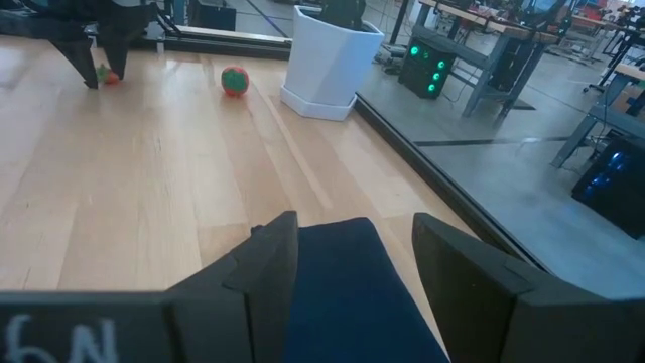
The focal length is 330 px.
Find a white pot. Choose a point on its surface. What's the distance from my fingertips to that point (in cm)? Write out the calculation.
Where the fingertips would meet: pixel (352, 236), depth ≈ 10.9 cm
White pot: pixel (335, 50), depth ≈ 45.7 cm
Ahead = object depth - fingertip depth = 45.7 - 10.9 = 34.8 cm
Right of the fingertips ≈ 0.9 cm
Down from the fingertips ≈ -19.9 cm
Total distance = √(ahead² + right² + down²) = √(34.8² + 0.9² + (-19.9)²) = 40.1 cm
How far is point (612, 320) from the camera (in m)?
0.04
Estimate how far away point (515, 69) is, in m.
3.10
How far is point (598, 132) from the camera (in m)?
2.42
